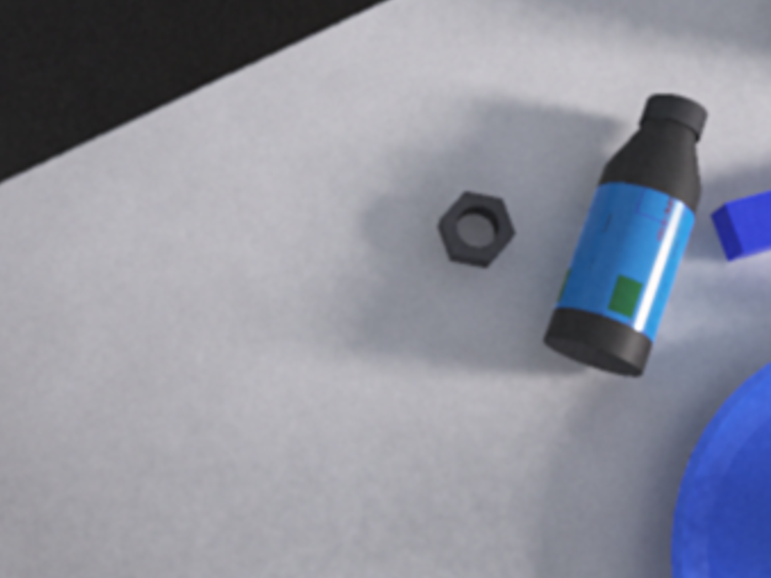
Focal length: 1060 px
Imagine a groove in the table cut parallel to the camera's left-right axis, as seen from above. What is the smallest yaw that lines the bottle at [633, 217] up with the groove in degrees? 69
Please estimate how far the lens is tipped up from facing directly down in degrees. 11
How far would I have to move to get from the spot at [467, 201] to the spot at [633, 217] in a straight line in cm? 8
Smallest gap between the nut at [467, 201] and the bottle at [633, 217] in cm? 3
